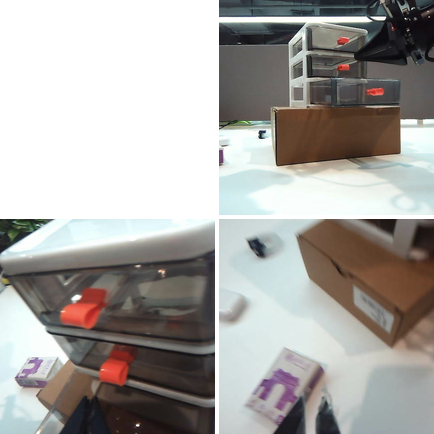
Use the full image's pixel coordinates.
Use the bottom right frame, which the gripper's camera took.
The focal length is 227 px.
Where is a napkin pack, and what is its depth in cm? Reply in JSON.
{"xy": [283, 384], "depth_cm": 24.7}
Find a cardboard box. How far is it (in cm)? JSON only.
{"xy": [372, 284], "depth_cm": 23.6}
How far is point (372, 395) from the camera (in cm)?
26.3
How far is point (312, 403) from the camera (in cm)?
26.4
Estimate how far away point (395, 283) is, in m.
0.234
